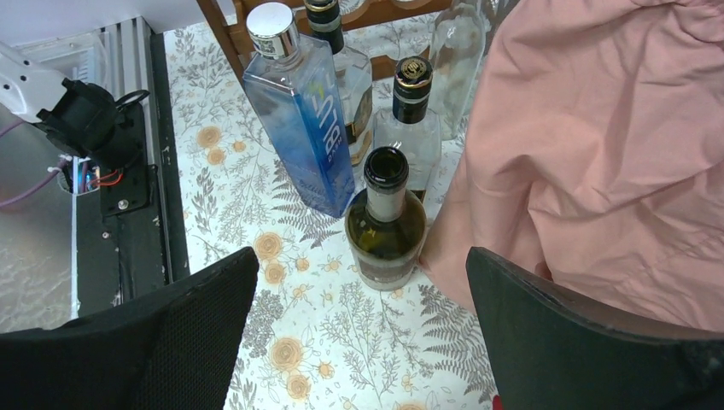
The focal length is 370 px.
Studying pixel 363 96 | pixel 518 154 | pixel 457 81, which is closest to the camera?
pixel 518 154

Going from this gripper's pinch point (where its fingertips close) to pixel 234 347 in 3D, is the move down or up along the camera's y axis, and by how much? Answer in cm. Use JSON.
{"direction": "down", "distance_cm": 2.9}

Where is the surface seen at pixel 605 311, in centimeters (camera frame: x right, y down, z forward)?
(5.5, 2.3, 8.3)

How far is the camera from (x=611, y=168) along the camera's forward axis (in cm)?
23.6

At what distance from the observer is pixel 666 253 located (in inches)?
10.70

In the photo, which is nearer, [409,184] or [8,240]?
[409,184]

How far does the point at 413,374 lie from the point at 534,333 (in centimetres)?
39.9

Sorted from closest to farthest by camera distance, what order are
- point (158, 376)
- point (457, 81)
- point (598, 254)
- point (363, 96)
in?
point (158, 376) < point (598, 254) < point (363, 96) < point (457, 81)

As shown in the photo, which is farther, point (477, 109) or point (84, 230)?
point (84, 230)

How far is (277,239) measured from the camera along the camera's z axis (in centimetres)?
52.5

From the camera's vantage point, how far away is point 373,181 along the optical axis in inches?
9.15

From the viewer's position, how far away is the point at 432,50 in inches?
17.11

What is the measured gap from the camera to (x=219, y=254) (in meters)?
0.521

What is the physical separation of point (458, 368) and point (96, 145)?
21.97 inches

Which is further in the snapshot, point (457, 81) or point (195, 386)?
point (457, 81)

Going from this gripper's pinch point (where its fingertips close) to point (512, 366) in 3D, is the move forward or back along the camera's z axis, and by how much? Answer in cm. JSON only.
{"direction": "back", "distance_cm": 4.2}

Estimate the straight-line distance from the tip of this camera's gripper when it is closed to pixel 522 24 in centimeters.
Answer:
17.6

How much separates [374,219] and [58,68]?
719 mm

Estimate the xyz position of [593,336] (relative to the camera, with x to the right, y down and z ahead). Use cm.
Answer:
(4.3, 2.4, 6.9)

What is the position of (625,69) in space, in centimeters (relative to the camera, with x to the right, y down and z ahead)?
(14.8, -8.0, 20.8)

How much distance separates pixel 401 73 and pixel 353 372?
358 millimetres

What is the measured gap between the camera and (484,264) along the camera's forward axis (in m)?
0.132

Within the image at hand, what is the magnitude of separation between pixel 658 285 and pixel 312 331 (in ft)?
1.208

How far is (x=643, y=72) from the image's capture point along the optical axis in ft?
0.646

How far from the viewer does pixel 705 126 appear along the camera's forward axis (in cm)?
19.7

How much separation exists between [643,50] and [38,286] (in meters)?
0.711

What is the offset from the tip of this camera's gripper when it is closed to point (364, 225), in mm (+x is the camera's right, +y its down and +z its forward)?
(0, -4, 160)
